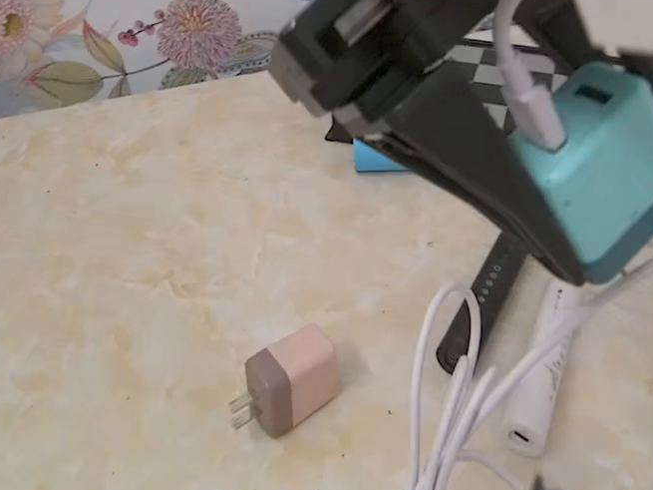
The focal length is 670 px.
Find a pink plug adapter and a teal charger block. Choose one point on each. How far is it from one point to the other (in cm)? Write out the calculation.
Pink plug adapter: at (294, 381), depth ≈ 35.5 cm
Teal charger block: at (600, 167), depth ≈ 16.6 cm
Offset across the image ≈ 14.8 cm
Depth offset = 35.5 − 16.6 = 18.9 cm
Total distance = √(offset across the image² + depth offset²) = √(14.8² + 18.9²) = 24.0 cm
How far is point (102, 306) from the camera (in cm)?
44.8
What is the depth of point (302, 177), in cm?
56.8
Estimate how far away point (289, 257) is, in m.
0.49
